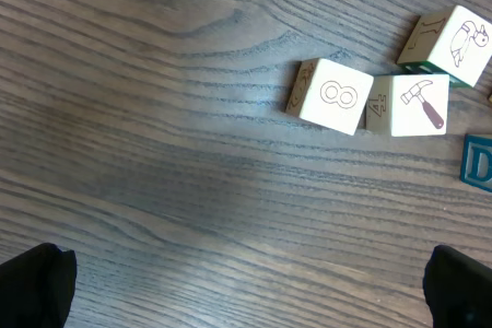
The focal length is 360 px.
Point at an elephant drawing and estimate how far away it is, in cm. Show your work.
Location: (468, 35)
Endpoints: (452, 52), (484, 26)
Size in pixels = √((484 − 452)² + (52 − 26)²) = 41 px
True size ≈ 2.1 cm
Distance = focal length × true size ÷ size in pixels = 360 × 2.1 ÷ 41 = 18.4 cm
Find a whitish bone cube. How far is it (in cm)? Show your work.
Location: (407, 100)
Endpoints: (407, 75), (407, 136)
Size in pixels = 136 − 75 = 61 px
True size ≈ 3.0 cm
Distance = focal length × true size ÷ size in pixels = 360 × 3.0 ÷ 61 = 17.7 cm
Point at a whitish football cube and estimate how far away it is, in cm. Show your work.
Location: (332, 85)
Endpoints: (296, 82), (363, 106)
Size in pixels = √((363 − 296)² + (106 − 82)²) = 71 px
True size ≈ 3.6 cm
Distance = focal length × true size ÷ size in pixels = 360 × 3.6 ÷ 71 = 18.3 cm
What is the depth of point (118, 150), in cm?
19.4
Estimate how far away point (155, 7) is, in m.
0.18
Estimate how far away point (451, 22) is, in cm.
17.4
